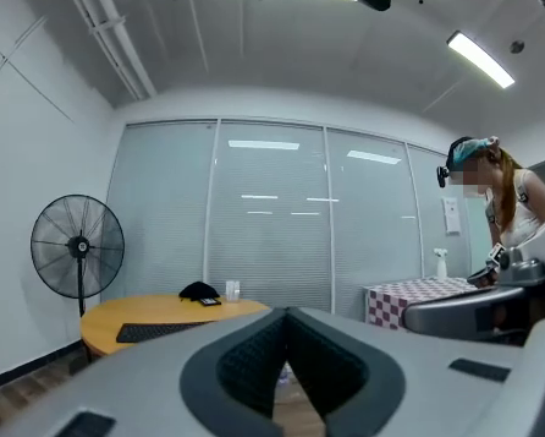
<question>The black keyboard @ x=160, y=331 — depth, in cm?</question>
<answer>~59 cm</answer>
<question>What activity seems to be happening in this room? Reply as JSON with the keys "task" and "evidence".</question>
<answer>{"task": "unclear, possibly operating or testing robotic equipment", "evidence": "a person wearing a head-mounted device stands beside machinery on the right"}</answer>
<question>I'd like to know the distance between the black keyboard @ x=160, y=331 and the round orange table @ x=135, y=313. Use cm.</question>
<answer>~28 cm</answer>
<question>depth of the round orange table @ x=135, y=313
Use cm.</question>
<answer>~73 cm</answer>
<question>What's nearer the camera in this picture, the spot at pixel x=252, y=98 or the spot at pixel x=133, y=209?</question>
<answer>The spot at pixel x=133, y=209</answer>
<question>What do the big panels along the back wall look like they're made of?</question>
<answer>They look like glass set in pale frames.</answer>
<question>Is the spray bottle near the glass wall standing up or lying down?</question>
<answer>Standing upright</answer>
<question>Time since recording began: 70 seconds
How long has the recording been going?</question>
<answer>70 seconds</answer>
